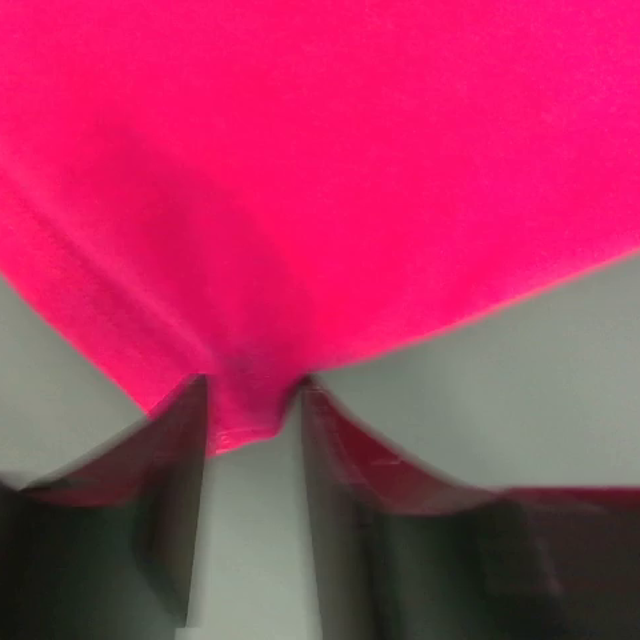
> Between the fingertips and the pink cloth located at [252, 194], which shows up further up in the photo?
The pink cloth located at [252, 194].
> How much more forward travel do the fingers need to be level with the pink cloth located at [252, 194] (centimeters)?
About 2.8 cm.
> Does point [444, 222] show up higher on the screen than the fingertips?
Yes.
